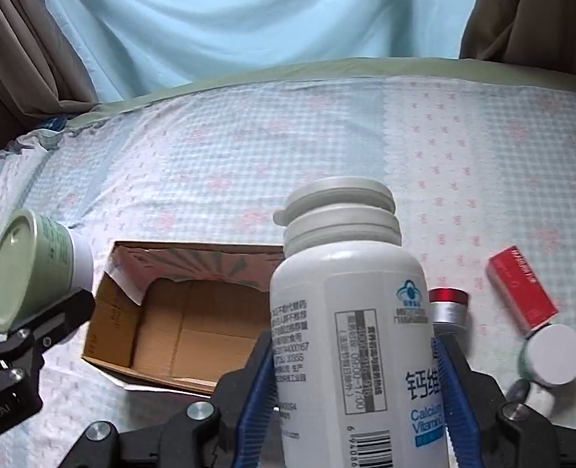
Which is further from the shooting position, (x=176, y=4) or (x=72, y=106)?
(x=72, y=106)

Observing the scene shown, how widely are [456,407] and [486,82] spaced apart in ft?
2.26

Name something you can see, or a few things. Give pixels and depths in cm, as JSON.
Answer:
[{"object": "red carton", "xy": [521, 292], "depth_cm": 34.5}, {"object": "small tin", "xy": [449, 310], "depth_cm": 35.8}, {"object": "white pill bottle", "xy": [354, 377], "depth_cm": 8.1}, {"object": "bed", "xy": [530, 154], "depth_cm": 47.1}, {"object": "open cardboard box", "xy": [190, 318], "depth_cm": 49.3}]

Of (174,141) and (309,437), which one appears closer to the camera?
(309,437)

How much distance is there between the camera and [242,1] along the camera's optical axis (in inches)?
33.24

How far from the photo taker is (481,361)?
0.35 metres

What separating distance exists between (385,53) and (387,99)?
0.40 metres

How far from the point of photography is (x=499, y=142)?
0.50 meters

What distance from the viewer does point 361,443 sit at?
0.08 meters

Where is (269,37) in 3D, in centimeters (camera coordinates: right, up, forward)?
(-7.6, 56.5, 93.2)

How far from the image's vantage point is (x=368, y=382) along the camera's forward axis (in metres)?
0.08

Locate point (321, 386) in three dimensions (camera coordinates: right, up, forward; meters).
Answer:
(0.007, -0.038, 0.083)

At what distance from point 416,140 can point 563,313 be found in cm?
35.2

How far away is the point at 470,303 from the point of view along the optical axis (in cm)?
39.5

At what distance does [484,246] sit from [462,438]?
0.42 m

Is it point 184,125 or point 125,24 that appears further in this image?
point 125,24

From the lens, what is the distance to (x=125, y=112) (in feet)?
2.87

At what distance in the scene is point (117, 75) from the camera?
44.96 inches
